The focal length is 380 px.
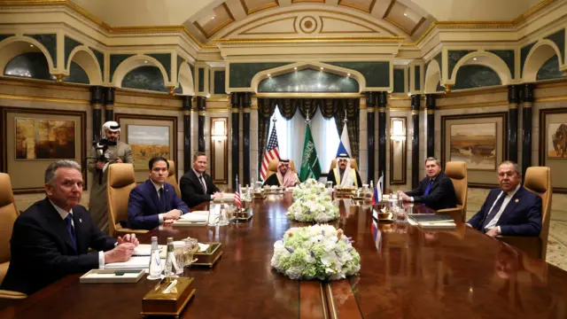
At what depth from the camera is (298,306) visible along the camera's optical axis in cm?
137

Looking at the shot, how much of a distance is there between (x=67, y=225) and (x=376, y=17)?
859cm

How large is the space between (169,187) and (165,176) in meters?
0.23

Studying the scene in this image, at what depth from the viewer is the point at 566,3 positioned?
236 inches

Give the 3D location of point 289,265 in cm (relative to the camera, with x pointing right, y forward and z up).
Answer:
(2, 165, -46)

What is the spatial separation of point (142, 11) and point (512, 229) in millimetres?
7790

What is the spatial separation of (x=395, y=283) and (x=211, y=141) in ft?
27.5

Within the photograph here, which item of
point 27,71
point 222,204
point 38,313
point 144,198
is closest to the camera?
point 38,313

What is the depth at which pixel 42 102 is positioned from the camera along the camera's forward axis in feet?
24.4

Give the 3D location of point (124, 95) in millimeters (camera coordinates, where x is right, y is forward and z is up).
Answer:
(-3551, 8484, 1434)

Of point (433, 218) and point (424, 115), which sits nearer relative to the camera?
point (433, 218)

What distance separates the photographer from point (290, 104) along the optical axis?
9430 mm

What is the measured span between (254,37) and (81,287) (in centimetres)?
819

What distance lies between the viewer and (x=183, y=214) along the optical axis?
3.28 m

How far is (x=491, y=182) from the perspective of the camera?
27.1 feet

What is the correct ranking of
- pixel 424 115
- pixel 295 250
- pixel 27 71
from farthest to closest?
pixel 424 115 → pixel 27 71 → pixel 295 250

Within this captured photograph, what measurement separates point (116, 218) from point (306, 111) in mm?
6594

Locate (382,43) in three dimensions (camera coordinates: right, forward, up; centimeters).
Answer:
(221, 850, 259)

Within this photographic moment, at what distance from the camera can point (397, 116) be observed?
940 cm

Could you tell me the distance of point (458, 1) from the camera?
24.7 feet

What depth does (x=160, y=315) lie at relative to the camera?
50.3 inches

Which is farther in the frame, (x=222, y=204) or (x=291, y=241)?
(x=222, y=204)
